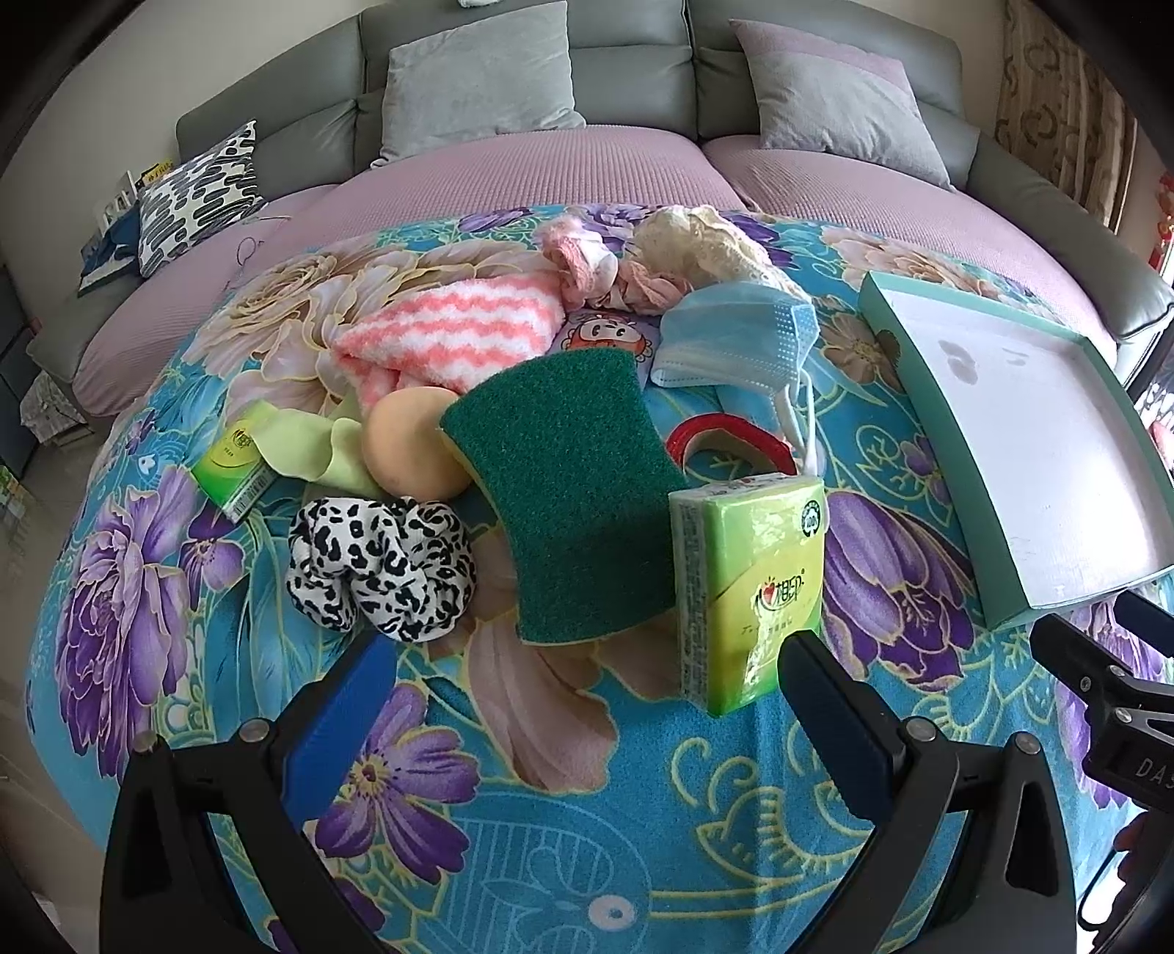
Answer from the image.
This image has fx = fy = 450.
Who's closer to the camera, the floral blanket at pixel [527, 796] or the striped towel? Of the two, the floral blanket and the striped towel, the one nearest the camera is the floral blanket.
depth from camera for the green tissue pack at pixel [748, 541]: The camera sees the green tissue pack at pixel [748, 541] at a depth of 11.0 centimetres.
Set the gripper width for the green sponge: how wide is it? Width-wise, the green sponge comes in at 5.9 centimetres.
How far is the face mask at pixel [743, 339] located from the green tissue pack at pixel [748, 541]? As the crow flies, the face mask at pixel [743, 339] to the green tissue pack at pixel [748, 541] is 10.2 centimetres.
